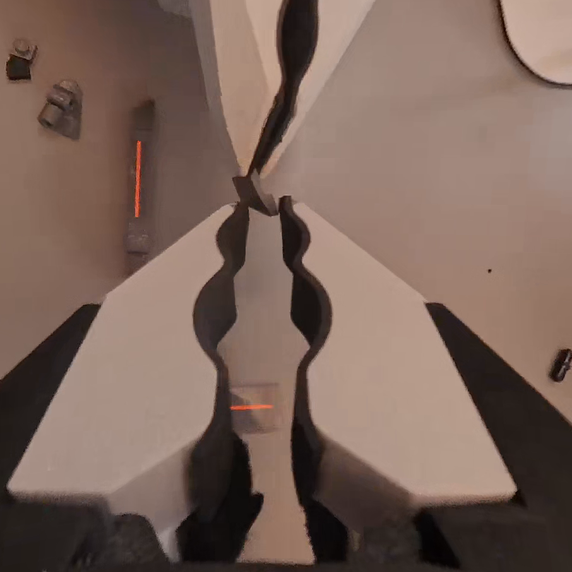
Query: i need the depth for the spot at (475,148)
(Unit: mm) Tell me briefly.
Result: Roughly 249 mm.
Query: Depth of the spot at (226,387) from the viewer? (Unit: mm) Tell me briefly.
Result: Depth: 79 mm.
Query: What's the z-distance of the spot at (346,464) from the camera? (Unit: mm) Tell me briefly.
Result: Somewhere near 70 mm.
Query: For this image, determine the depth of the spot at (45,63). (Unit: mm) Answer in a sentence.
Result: I'd say 188 mm.
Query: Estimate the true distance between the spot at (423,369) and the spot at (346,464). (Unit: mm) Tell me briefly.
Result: Approximately 22 mm.
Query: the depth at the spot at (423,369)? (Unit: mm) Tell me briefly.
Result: Estimated at 84 mm.
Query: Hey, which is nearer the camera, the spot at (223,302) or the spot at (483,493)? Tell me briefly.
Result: Should be the spot at (483,493).
